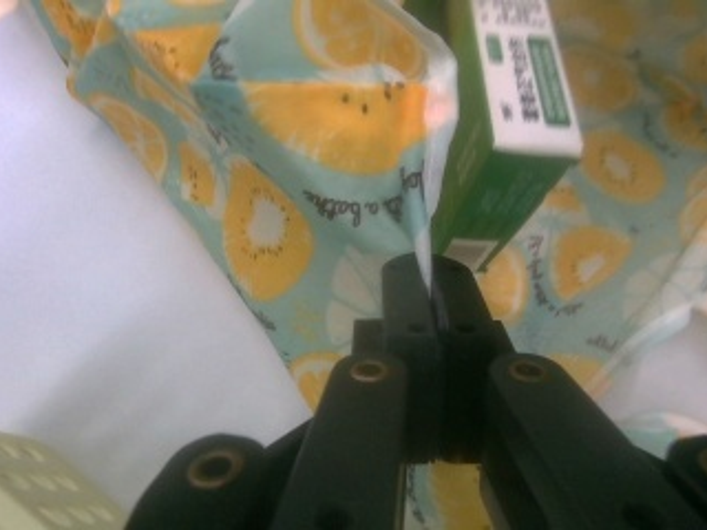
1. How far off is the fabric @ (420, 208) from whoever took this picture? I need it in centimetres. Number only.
10.8
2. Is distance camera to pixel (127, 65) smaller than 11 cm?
No
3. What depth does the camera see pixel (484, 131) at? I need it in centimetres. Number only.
11.7
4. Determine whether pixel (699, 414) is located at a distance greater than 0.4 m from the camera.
No
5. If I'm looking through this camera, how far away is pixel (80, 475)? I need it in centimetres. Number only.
16.3
